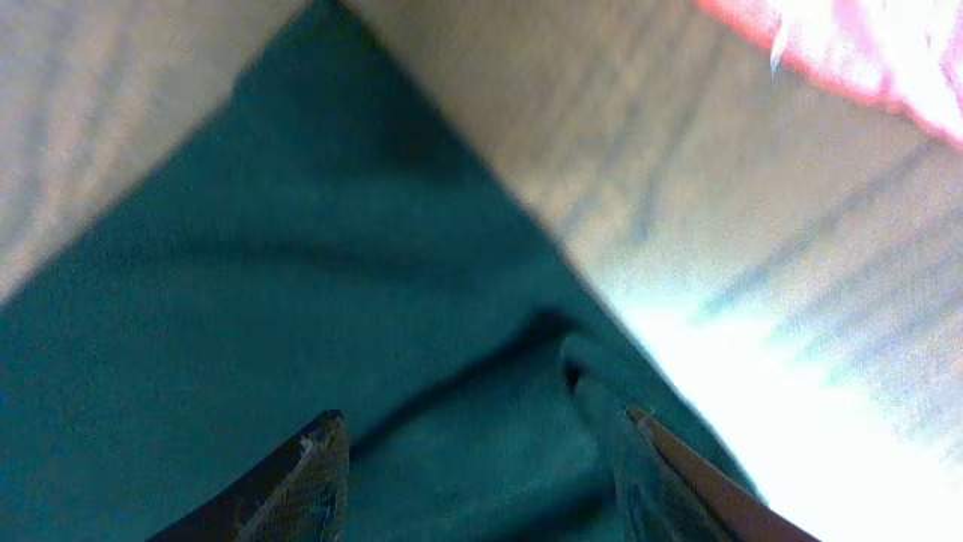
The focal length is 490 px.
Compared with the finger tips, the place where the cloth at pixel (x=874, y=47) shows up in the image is higher.
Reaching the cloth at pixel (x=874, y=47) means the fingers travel 4.9 in to the right, 2.8 in up and 3.8 in forward.
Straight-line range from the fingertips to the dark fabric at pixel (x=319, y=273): 4.9 in.
